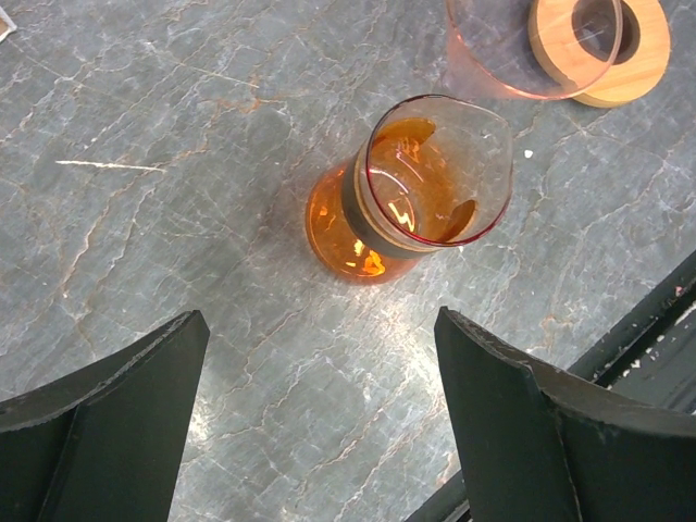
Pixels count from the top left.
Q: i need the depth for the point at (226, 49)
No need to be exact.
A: 13 inches
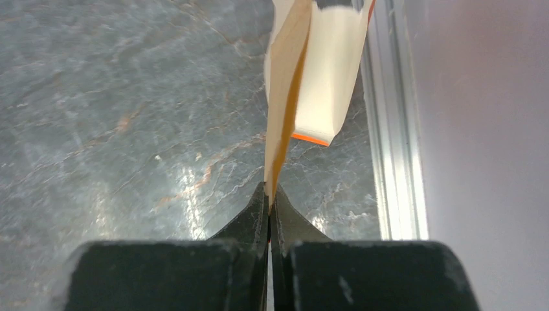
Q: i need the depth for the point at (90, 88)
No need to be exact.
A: 13 inches
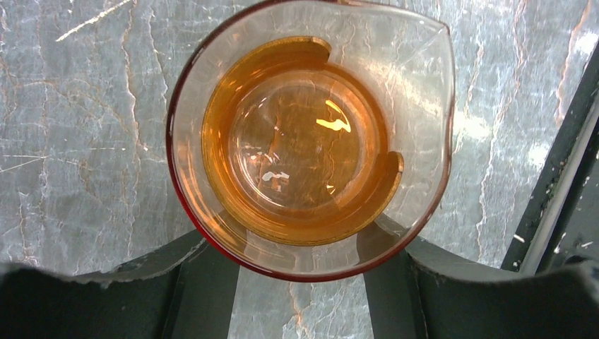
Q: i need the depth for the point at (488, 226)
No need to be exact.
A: 8 inches
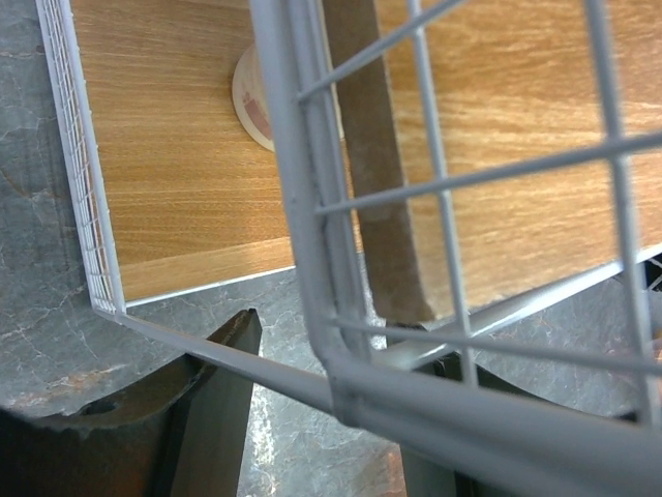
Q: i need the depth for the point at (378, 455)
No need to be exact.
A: 14 inches
